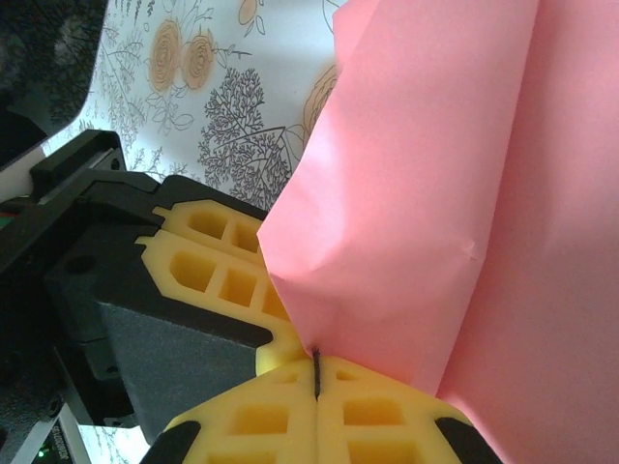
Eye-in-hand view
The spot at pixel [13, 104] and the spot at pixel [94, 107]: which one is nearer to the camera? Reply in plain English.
The nearer one is the spot at pixel [13, 104].
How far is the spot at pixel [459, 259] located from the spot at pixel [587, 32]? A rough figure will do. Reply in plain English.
About 5 centimetres apart.
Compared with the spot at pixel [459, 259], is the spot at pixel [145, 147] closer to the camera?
Nope
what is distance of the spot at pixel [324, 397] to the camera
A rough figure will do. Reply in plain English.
It's roughly 7 centimetres from the lens.
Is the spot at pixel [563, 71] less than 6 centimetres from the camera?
Nope
